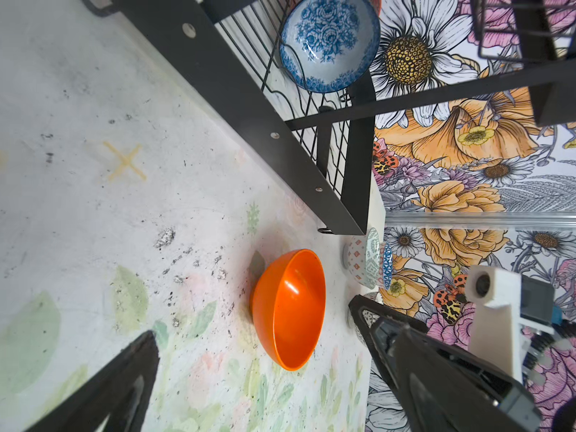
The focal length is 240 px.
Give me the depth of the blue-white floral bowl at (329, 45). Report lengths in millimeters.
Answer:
328
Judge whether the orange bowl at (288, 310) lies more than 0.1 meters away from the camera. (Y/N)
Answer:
Y
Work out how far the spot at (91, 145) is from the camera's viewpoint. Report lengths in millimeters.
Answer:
145
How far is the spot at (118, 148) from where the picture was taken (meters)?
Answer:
0.158
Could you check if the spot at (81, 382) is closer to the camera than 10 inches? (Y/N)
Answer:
Y
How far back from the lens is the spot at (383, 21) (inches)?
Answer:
17.4
